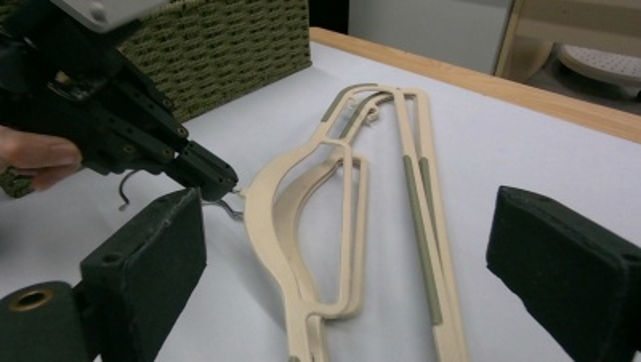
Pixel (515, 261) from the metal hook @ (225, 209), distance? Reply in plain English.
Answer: The vector from pixel (515, 261) to the metal hook @ (225, 209) has a length of 23.4 centimetres.
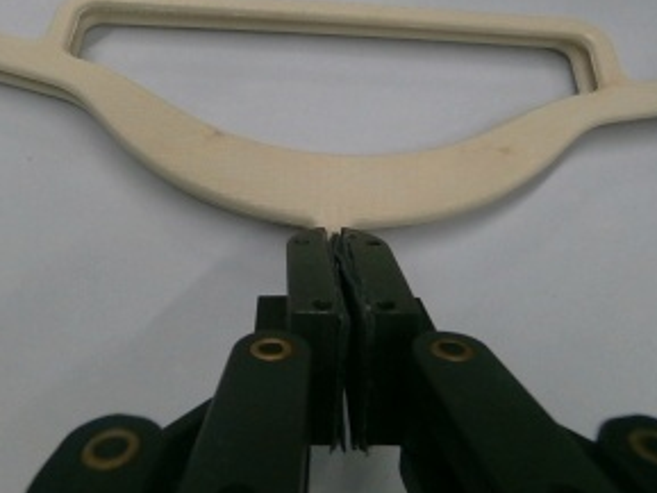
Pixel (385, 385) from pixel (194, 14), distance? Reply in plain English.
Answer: The vector from pixel (385, 385) to pixel (194, 14) has a length of 12.2 centimetres.
